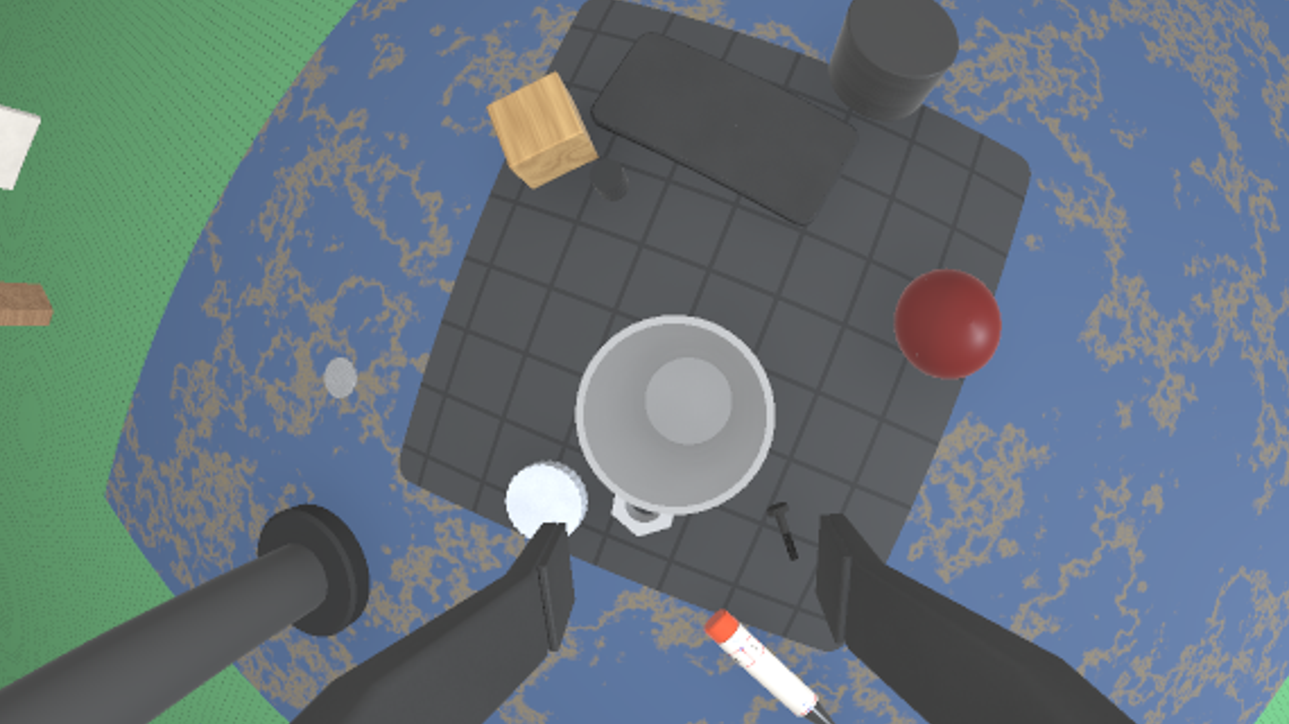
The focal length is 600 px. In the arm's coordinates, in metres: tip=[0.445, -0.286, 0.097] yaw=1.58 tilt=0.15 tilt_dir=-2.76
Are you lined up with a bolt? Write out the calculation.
Bolt: pixel (779, 514)
Going straight down, the gripper lands at: (706, 475)
Gap right in the picture: about 0.038 m
Gap up in the picture: about -0.032 m
Picture right, in the arm's axes = (cos(yaw), sin(yaw)) = (cos(1.58), sin(1.58)) = (-0.009, 1.000)
Picture up, in the arm's axes = (-sin(yaw), cos(yaw)) = (-1.000, -0.009)
Move = gap right * picture right + gap up * picture up = 0.038 * (-0.009, 1.000) + (-0.032) * (-1.000, -0.009) = (0.032, 0.038) m
New position = tip + move = (0.445, -0.286) + (0.032, 0.038) = (0.477, -0.248) m
Length of the move = sqrt(0.032^2 + 0.038^2) = 0.050 m
Lined up (within 0.02 m)? 0.050 >= 0.02, so no
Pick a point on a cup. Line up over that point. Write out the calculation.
Cup: pixel (675, 415)
Going straight down, the gripper lands at: (706, 475)
Gap right in the picture: about -0.018 m
Gap up in the picture: about 0.021 m
Picture right, in the arm's axes = (cos(yaw), sin(yaw)) = (cos(1.58), sin(1.58)) = (-0.009, 1.000)
Picture up, in the arm's axes = (-sin(yaw), cos(yaw)) = (-1.000, -0.009)
Move = gap right * picture right + gap up * picture up = -0.018 * (-0.009, 1.000) + 0.021 * (-1.000, -0.009) = (-0.021, -0.018) m
New position = tip + move = (0.445, -0.286) + (-0.021, -0.018) = (0.424, -0.304) m
Length of the move = sqrt((-0.021)^2 + (-0.018)^2) = 0.028 m
Lined up to begin with (within 0.02 m)? 0.028 >= 0.02, so no
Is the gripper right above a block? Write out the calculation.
Block: pixel (541, 132)
Going straight down, the gripper lands at: (706, 475)
Gap right in the picture: about -0.078 m
Gap up in the picture: about 0.171 m
Picture right, in the arm's axes = (cos(yaw), sin(yaw)) = (cos(1.58), sin(1.58)) = (-0.009, 1.000)
Picture up, in the arm's axes = (-sin(yaw), cos(yaw)) = (-1.000, -0.009)
Move = gap right * picture right + gap up * picture up = -0.078 * (-0.009, 1.000) + 0.171 * (-1.000, -0.009) = (-0.170, -0.080) m
New position = tip + move = (0.445, -0.286) + (-0.170, -0.080) = (0.275, -0.366) m
Length of the move = sqrt((-0.170)^2 + (-0.080)^2) = 0.188 m
Lined up (within 0.02 m)? 0.188 >= 0.02, so no
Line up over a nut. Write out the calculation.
Nut: pixel (638, 519)
Going straight down, the gripper lands at: (706, 475)
Gap right in the picture: about -0.038 m
Gap up in the picture: about -0.034 m
Picture right, in the arm's axes = (cos(yaw), sin(yaw)) = (cos(1.58), sin(1.58)) = (-0.009, 1.000)
Picture up, in the arm's axes = (-sin(yaw), cos(yaw)) = (-1.000, -0.009)
Move = gap right * picture right + gap up * picture up = -0.038 * (-0.009, 1.000) + (-0.034) * (-1.000, -0.009) = (0.034, -0.038) m
New position = tip + move = (0.445, -0.286) + (0.034, -0.038) = (0.479, -0.324) m
Length of the move = sqrt(0.034^2 + (-0.038)^2) = 0.051 m
Lined up to begin with (within 0.02 m)? 0.051 >= 0.02, so no
